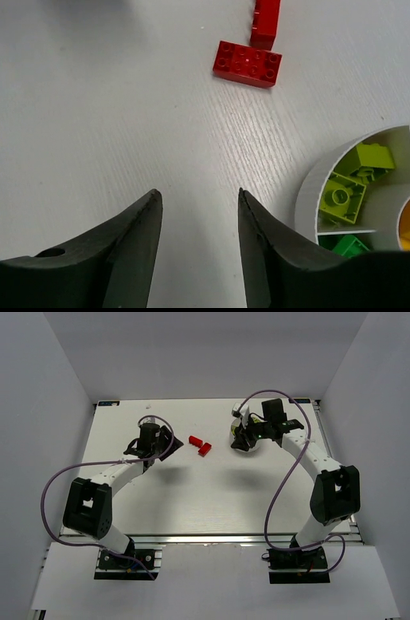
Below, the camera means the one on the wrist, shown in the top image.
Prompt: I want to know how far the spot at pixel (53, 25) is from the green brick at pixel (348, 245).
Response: 14.2 in.

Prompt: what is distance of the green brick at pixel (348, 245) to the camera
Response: 8.3 in.

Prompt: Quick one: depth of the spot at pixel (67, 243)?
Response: 3.3 in.

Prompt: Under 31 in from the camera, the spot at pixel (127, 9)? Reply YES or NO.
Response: YES.

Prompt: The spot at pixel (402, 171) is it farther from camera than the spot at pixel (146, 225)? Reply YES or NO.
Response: YES.

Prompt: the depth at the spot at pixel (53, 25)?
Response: 13.6 in.

